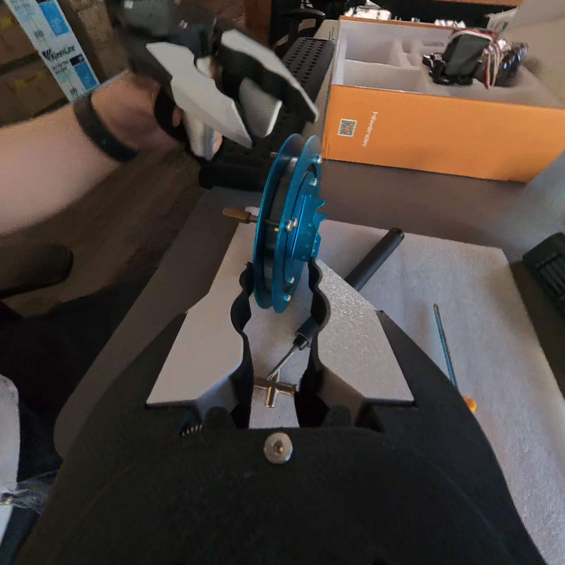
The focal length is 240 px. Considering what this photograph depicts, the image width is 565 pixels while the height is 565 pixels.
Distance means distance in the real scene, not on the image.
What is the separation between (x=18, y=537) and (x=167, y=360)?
30.2 centimetres

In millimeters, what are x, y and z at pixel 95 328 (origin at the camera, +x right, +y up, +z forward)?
(-252, -62, 319)

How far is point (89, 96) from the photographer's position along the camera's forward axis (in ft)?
0.758

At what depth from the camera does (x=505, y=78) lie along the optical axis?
35.2cm

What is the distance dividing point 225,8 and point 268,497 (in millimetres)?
6189

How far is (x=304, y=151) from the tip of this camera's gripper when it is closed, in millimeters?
64

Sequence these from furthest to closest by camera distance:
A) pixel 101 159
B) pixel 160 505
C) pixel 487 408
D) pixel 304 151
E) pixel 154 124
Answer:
pixel 101 159
pixel 154 124
pixel 487 408
pixel 304 151
pixel 160 505

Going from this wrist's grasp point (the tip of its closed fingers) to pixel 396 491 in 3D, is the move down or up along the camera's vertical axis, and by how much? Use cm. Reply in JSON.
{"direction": "down", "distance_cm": 5.2}

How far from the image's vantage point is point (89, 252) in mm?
1144

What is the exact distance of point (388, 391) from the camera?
0.065 m

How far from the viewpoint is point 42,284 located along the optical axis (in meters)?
0.325

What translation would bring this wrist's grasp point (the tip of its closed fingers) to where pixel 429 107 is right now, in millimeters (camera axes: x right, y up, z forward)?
(167, 185, 115)

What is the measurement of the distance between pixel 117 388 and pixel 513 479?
225 mm

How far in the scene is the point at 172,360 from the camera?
0.243 ft

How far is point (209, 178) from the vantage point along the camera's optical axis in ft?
0.969

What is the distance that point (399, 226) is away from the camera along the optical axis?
0.885ft

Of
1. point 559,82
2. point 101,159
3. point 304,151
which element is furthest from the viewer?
point 559,82

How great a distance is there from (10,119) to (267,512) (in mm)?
2713

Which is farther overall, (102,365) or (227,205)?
(227,205)

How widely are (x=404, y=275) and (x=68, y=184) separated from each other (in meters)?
0.370

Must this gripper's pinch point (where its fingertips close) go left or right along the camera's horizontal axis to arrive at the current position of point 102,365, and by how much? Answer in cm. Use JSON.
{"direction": "left", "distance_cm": 13.4}

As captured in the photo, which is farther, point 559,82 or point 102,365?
point 559,82

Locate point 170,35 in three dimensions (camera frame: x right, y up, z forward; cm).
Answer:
(-8.0, 17.7, 16.9)

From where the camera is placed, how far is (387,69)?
1.155ft

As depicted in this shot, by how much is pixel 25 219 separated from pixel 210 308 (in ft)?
1.058

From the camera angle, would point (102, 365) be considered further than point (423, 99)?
No

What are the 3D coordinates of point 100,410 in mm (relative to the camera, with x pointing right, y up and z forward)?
(-47, -33, 61)
